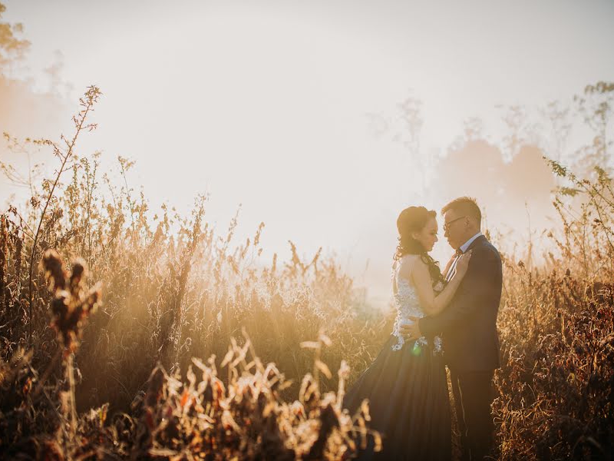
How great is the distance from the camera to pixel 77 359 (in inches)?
109

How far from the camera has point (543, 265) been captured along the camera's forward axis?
7.87 meters

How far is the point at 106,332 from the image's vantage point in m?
2.98

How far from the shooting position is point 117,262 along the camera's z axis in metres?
3.58

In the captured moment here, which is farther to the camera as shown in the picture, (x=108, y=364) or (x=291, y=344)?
(x=291, y=344)

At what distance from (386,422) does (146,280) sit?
2.90m

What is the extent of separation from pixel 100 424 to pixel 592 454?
10.6 feet

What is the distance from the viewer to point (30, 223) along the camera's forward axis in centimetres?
426

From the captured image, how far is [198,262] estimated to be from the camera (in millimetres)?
4089

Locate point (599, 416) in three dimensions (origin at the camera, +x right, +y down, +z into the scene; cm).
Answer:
(216, 137, 238)

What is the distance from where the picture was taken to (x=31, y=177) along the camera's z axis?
12.8ft

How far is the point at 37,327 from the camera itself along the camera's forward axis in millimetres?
2702

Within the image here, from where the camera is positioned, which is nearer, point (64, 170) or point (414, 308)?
point (64, 170)

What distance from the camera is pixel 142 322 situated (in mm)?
3288

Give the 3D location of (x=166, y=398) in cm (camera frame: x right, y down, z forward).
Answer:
(-73, 87, 165)

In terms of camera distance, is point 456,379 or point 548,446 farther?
point 456,379

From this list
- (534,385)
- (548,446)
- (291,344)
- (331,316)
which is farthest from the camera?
(331,316)

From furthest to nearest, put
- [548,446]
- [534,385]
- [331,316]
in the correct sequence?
[331,316], [534,385], [548,446]

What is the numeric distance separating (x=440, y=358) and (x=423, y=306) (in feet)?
1.62

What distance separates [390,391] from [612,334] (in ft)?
6.12

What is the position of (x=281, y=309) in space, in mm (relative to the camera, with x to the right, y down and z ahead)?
(-349, 1063, 4306)

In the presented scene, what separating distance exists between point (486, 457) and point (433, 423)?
622mm

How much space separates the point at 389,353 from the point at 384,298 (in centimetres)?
757
